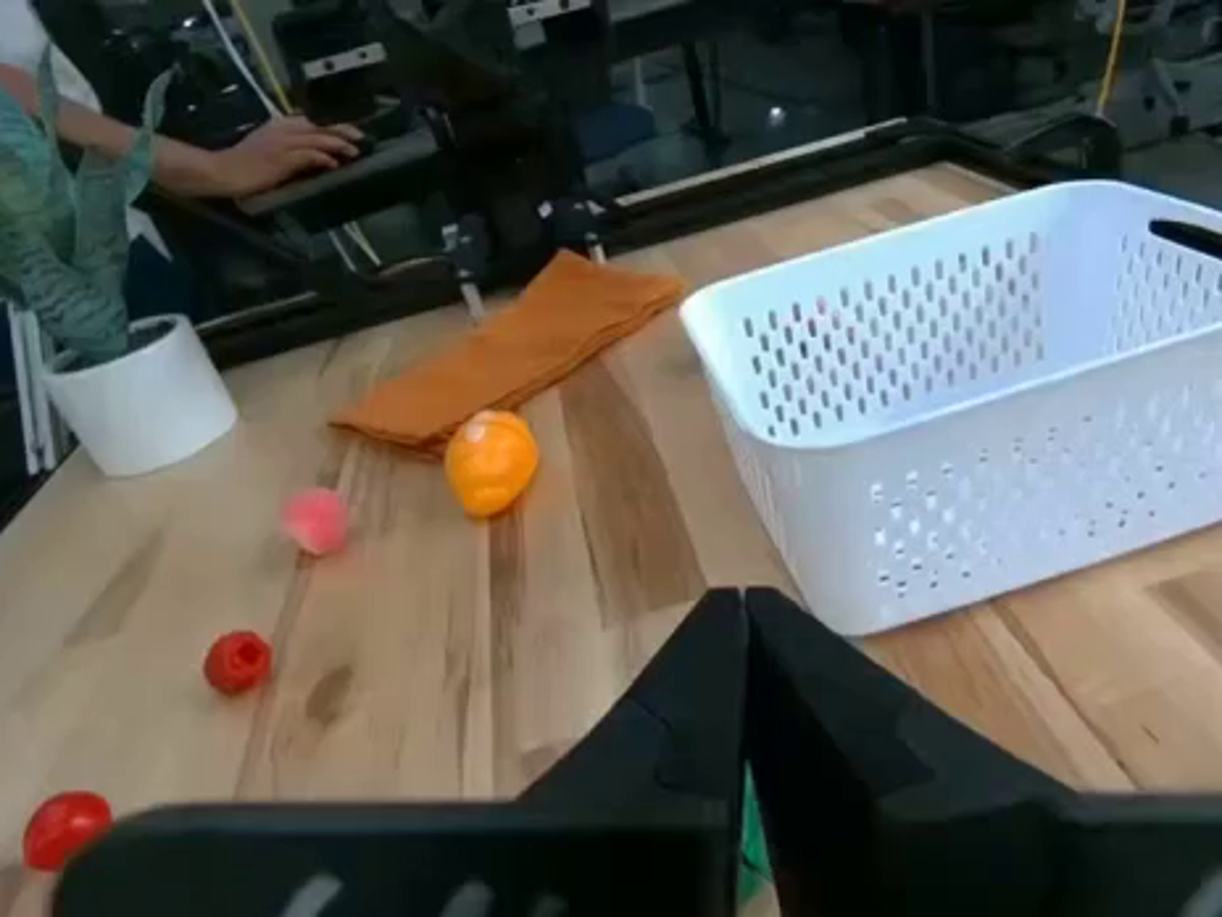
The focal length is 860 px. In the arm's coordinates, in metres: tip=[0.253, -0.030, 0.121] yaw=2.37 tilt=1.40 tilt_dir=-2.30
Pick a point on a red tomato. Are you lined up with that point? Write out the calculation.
Red tomato: pixel (69, 820)
Going straight down, the gripper lands: below the image
Error right in the image ≈ -0.241 m
Error up in the image ≈ 0.097 m
Image right, in the arm's axes = (cos(yaw), sin(yaw)) = (cos(2.37), sin(2.37)) = (-0.717, 0.697)
Image up, in the arm's axes = (-sin(yaw), cos(yaw)) = (-0.697, -0.717)
Move = error right × image right + error up × image up = -0.241 × (-0.717, 0.697) + 0.097 × (-0.697, -0.717) = (0.105, -0.238) m
Target = tip + move = (0.253, -0.030) + (0.105, -0.238) = (0.358, -0.268) m
Distance to move = √(0.105² + (-0.238)²) = 0.260 m
Lined up (within 0.02 m)? 0.260 ≥ 0.02, so no
